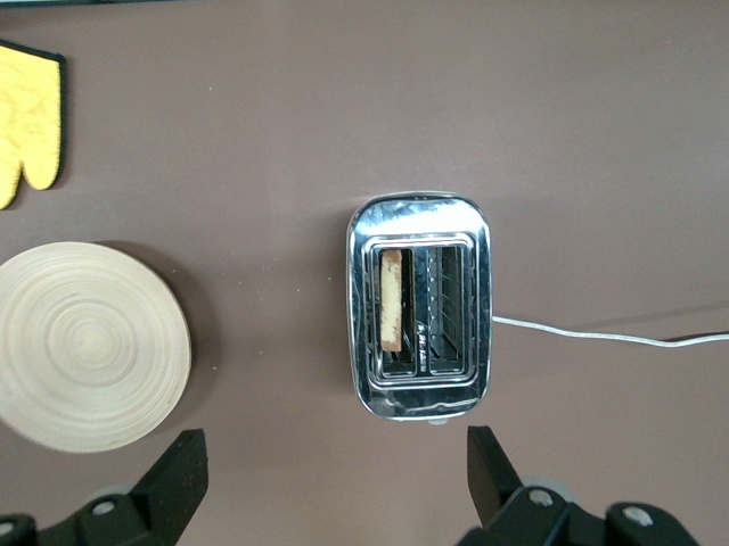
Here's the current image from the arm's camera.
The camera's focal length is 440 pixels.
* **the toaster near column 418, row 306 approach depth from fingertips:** 0.314 meters
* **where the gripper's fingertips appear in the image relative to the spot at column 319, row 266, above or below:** below
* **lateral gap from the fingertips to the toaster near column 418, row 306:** right 0.069 meters
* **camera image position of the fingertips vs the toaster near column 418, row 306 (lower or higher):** lower
